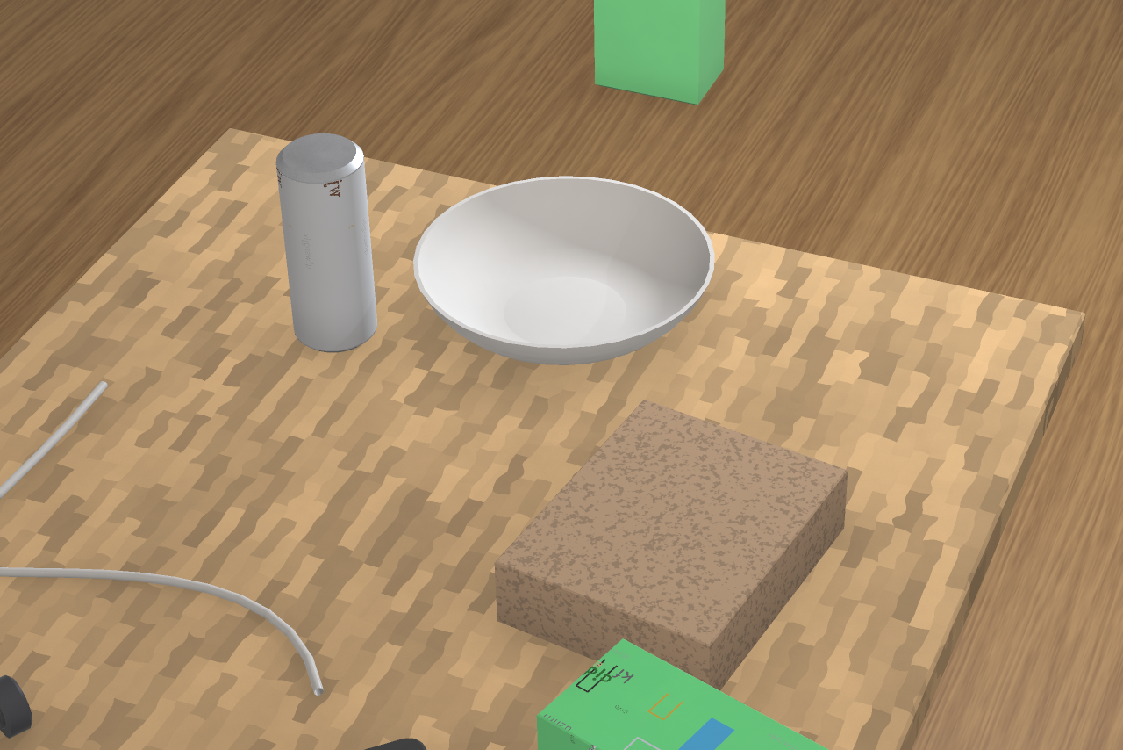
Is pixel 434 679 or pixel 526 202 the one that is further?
pixel 526 202

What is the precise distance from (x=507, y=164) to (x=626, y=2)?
0.818 ft

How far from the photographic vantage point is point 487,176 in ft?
9.384

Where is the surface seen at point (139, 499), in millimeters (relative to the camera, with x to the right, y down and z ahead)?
(-247, 73, 1429)

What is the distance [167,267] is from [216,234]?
47 millimetres

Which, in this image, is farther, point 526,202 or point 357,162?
point 526,202

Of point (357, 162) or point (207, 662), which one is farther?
point (357, 162)

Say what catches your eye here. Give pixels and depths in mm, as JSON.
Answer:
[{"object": "bowl", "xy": [564, 268], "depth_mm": 1599}, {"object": "can", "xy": [327, 241], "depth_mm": 1483}]

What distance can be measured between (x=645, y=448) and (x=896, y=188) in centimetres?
149.9

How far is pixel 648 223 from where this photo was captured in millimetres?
1595

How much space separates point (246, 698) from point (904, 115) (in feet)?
5.969

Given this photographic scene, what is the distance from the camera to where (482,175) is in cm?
286.3

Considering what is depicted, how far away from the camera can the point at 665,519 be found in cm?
133.7

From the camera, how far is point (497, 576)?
4.324ft

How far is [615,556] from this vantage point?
4.310 ft

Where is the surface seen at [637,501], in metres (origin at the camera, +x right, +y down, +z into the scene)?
(0.042, 0.070, 1.349)

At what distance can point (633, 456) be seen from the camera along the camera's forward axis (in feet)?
4.530

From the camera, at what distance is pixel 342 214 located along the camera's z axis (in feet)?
4.840
